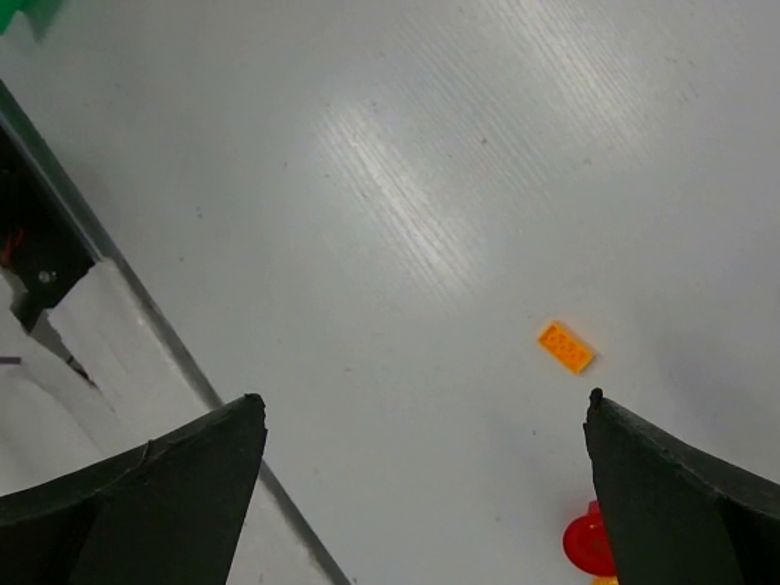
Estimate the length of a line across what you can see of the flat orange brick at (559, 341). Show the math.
Real span ≈ 3.5 cm
Edges: (544, 327), (588, 366)
Apparent span = √((588 − 544)² + (366 − 327)²) = 59 px
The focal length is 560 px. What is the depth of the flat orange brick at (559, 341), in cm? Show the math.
Distance = focal length × real span / apparent span = 560 × 3.5 / 59 = 33.2 cm
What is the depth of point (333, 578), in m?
0.439
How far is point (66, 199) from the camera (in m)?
0.462
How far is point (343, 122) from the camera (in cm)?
36.9
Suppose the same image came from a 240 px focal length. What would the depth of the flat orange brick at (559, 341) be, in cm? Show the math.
Distance = focal length × real span / apparent span = 240 × 3.5 / 59 = 14.2 cm
